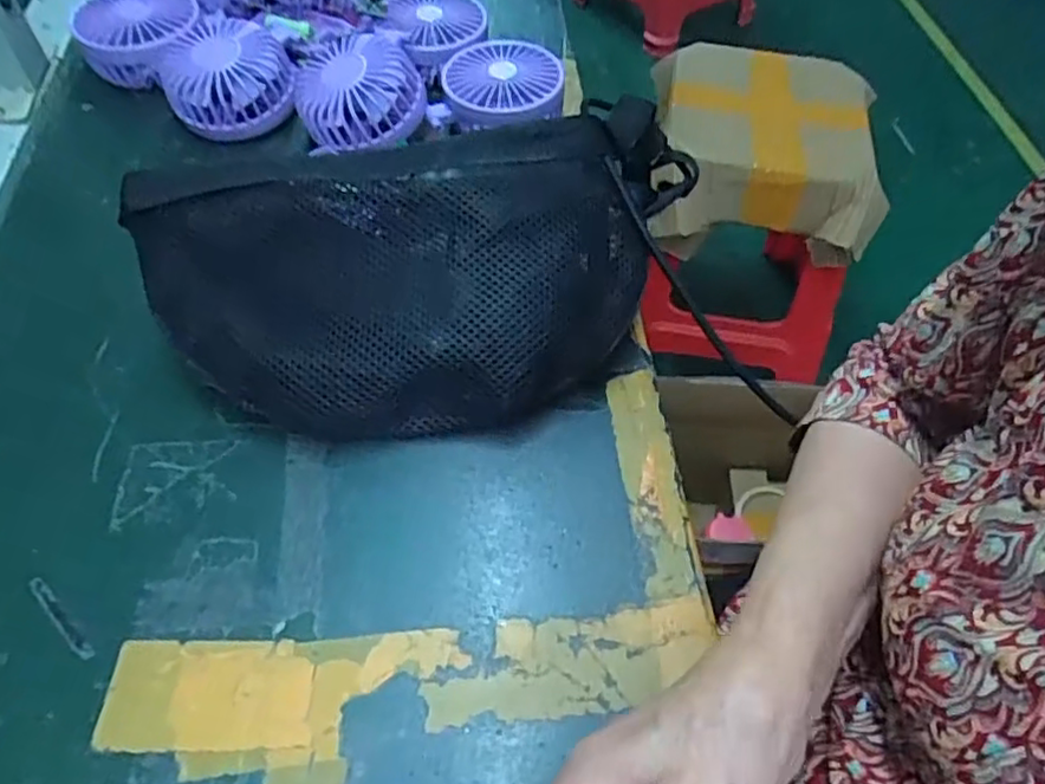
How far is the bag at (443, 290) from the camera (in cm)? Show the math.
Endpoints: (140, 268), (697, 182)
Real size ≈ 31.7 cm
Size in the image = √((697 − 140)² + (268 − 182)²) = 564 px
Focal length ≈ 740 px
Depth = focal length × real size / size in the image = 740 × 31.7 / 564 = 41.6 cm
